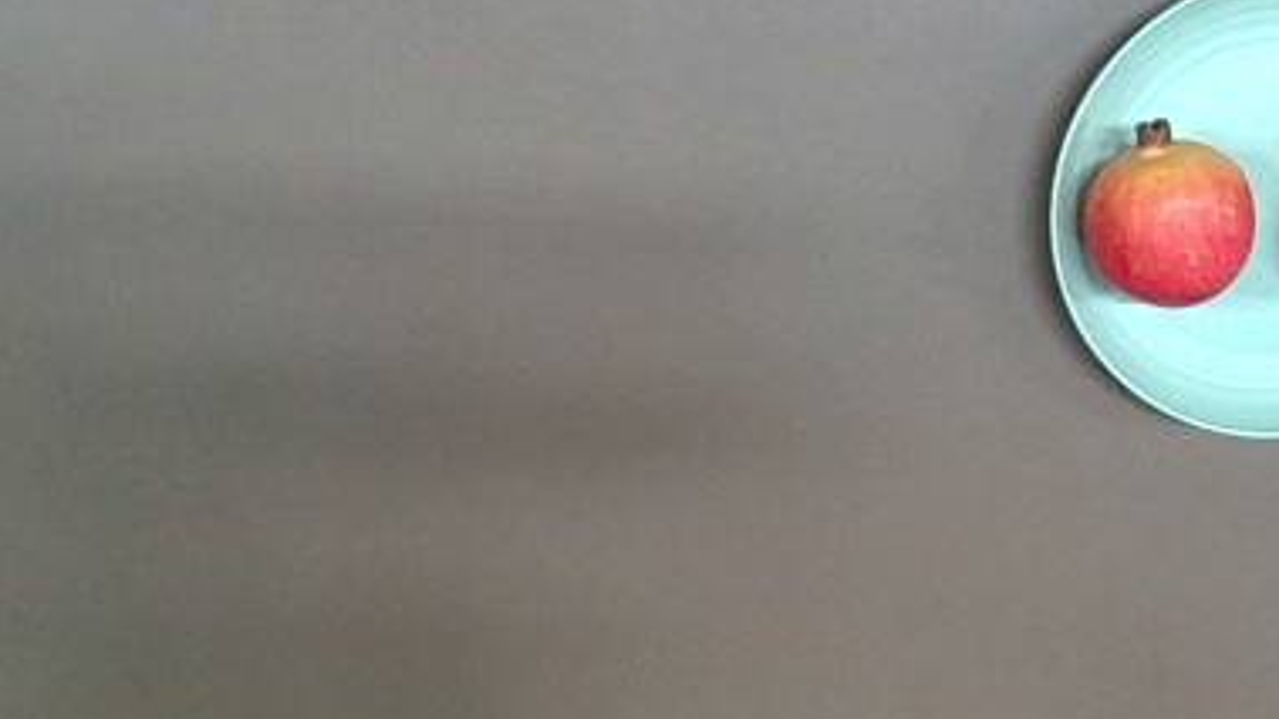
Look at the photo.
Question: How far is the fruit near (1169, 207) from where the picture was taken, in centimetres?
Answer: approx. 57 centimetres

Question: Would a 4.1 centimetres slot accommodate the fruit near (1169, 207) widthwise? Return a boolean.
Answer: false

